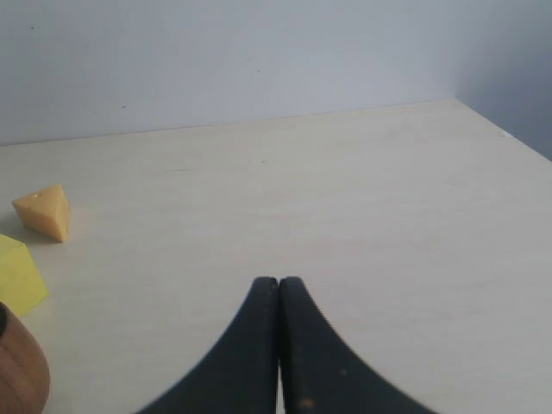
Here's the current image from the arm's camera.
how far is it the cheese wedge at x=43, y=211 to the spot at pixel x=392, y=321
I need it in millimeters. about 335 mm
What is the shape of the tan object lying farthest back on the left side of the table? It is wedge-shaped, with triangular faces.
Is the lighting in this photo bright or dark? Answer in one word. Bright
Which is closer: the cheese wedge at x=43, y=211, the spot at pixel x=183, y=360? the spot at pixel x=183, y=360
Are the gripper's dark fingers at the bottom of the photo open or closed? Closed, or very nearly
